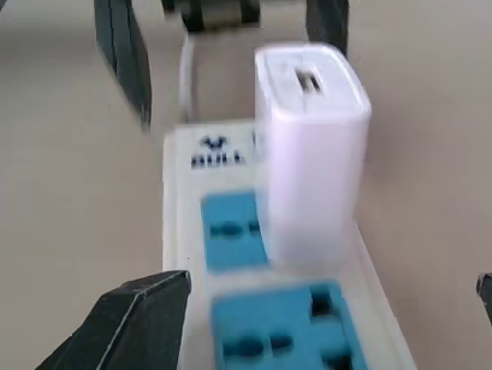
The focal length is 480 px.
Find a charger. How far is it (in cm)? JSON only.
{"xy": [309, 156], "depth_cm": 11.3}
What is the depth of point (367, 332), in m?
0.127
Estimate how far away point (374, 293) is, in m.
0.136
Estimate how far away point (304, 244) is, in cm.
13.4
